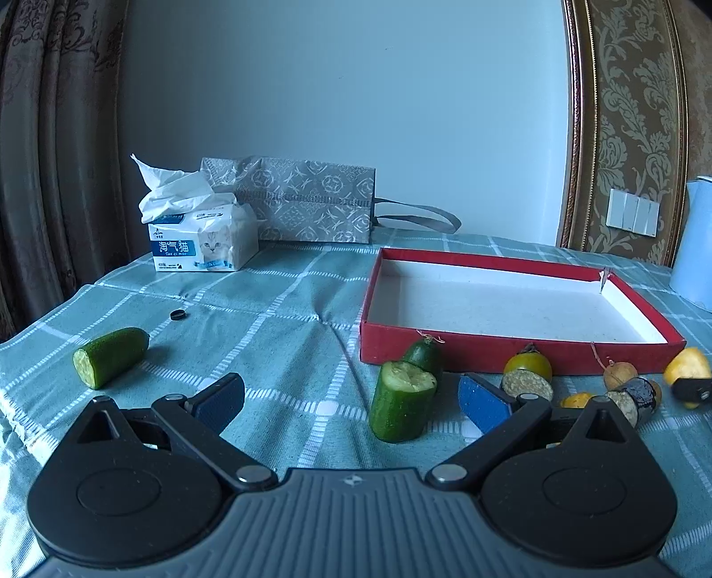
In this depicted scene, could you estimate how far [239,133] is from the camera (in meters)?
0.758

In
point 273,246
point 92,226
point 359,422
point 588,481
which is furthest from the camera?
point 92,226

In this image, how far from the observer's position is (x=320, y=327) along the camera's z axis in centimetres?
28.7

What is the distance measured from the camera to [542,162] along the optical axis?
653 mm

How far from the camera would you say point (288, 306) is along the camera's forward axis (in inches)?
12.65

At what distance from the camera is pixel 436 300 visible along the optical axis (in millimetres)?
341

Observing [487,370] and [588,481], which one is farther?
[487,370]

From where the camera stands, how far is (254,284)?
371 millimetres

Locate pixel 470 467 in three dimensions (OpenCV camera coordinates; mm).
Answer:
(25, 36, 61)

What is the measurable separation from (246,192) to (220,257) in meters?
0.141

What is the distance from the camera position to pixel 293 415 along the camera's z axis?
0.196 m

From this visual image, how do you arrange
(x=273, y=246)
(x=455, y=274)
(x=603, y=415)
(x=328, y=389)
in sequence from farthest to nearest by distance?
(x=273, y=246), (x=455, y=274), (x=328, y=389), (x=603, y=415)

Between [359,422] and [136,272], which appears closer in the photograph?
[359,422]

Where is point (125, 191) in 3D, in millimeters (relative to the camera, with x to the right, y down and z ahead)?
(-734, -339, 856)

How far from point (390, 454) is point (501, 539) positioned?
0.138 meters

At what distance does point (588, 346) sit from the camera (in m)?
0.206

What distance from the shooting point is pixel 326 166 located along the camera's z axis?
0.470 meters

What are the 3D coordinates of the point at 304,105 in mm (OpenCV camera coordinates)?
(-116, -463, 708)

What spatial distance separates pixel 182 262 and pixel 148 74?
2.647 ft

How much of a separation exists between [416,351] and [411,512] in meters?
0.156

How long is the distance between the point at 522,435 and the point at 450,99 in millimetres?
771

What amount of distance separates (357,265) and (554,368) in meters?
0.274

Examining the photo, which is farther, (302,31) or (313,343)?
(302,31)
